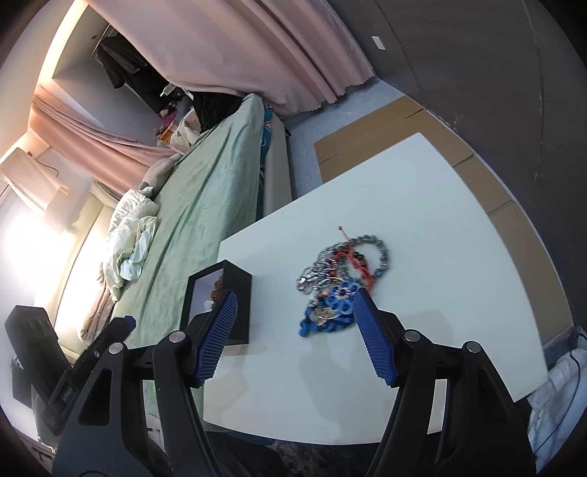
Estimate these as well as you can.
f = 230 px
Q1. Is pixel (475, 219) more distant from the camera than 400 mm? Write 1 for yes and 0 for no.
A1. 0

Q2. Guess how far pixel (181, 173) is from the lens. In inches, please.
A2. 50.3 in.

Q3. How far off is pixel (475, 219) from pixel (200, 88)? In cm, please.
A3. 160.2 cm.

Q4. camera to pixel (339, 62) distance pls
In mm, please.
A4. 1165 mm.

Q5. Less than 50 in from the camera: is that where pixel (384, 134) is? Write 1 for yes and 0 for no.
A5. 1

